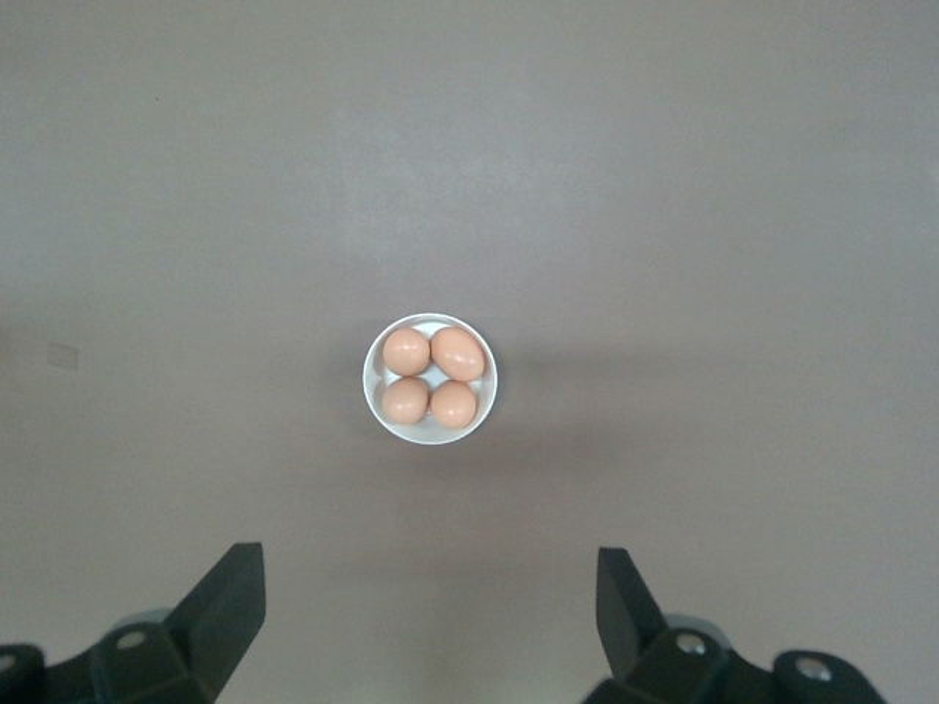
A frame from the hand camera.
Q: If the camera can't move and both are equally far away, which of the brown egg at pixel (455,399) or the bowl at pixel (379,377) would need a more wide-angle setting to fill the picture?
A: the bowl
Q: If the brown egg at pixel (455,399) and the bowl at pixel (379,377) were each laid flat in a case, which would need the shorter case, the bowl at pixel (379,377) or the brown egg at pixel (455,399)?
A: the brown egg
